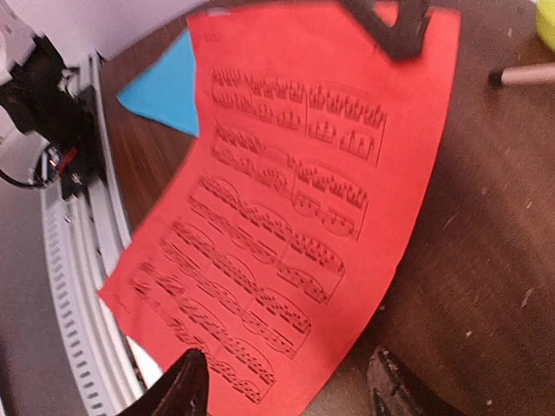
From the viewpoint of this photo, pixel (193,367) is 3.3 in away.
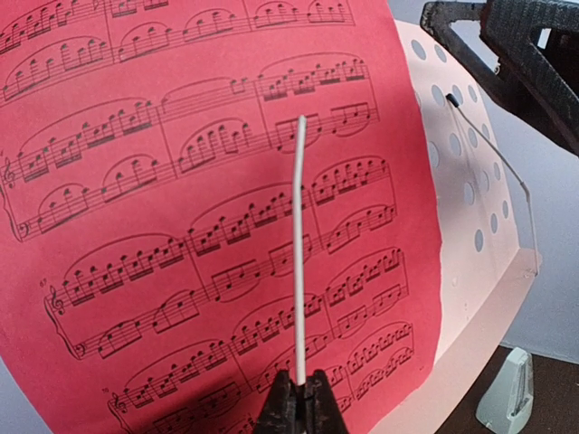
From the viewpoint of this photo, pixel (167,162) is 4.0 in away.
